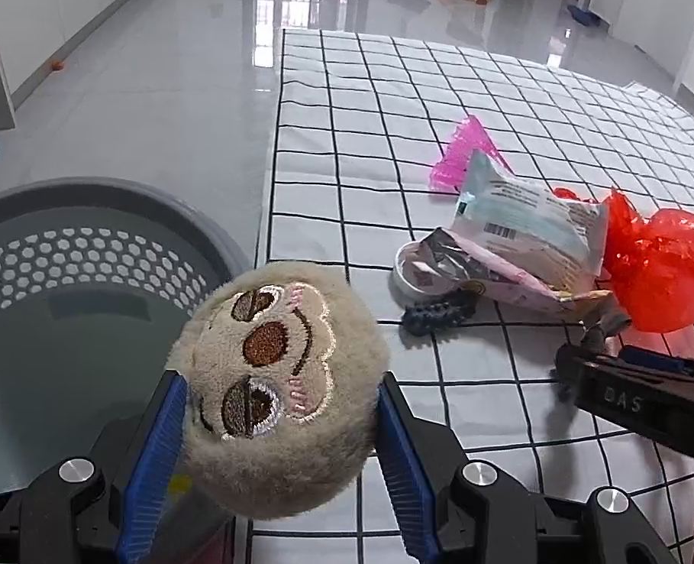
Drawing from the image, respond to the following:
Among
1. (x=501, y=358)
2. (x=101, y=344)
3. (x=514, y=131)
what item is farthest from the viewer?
(x=514, y=131)

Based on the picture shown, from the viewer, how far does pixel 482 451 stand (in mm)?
216

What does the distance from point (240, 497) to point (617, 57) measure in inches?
128.83

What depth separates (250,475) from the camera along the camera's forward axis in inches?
3.99

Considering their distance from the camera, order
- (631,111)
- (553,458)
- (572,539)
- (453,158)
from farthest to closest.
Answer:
(631,111) > (453,158) > (553,458) > (572,539)

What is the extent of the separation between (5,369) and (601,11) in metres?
4.07

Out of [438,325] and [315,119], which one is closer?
[438,325]

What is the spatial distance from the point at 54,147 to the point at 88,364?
94.9cm

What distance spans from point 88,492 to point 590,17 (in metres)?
3.89

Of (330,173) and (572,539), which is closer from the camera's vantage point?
(572,539)

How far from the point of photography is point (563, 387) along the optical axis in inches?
9.75

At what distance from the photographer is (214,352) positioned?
0.12 metres

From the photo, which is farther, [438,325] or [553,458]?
[438,325]

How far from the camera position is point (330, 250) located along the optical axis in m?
0.29

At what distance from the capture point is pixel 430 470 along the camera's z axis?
0.265 feet

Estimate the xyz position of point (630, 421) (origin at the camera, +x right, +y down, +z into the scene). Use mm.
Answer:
(111, 53, 151)

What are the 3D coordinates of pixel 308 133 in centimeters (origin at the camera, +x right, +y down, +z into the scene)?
(-3.0, -12.2, 37.1)

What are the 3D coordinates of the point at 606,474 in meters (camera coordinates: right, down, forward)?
(0.146, 0.105, 0.213)

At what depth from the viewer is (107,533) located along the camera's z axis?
0.06 m

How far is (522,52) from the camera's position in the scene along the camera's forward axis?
2.00 m

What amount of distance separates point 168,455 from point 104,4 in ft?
6.93

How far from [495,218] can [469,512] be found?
23.1 centimetres

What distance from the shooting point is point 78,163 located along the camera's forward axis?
3.243ft
